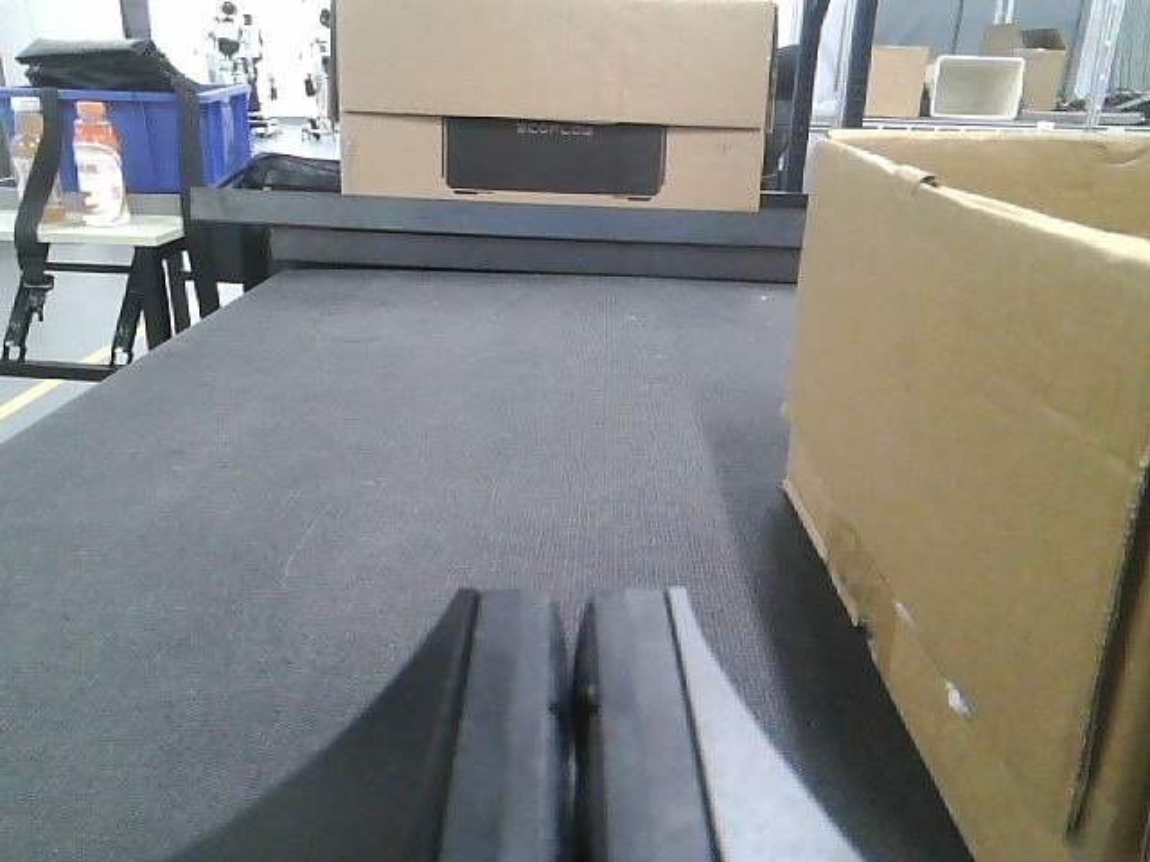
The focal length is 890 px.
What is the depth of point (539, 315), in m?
0.860
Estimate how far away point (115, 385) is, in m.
0.675
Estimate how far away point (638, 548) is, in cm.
45.2
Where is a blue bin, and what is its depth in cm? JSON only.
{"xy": [146, 117], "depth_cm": 118.8}
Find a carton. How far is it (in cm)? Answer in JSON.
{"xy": [604, 103], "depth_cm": 101.7}
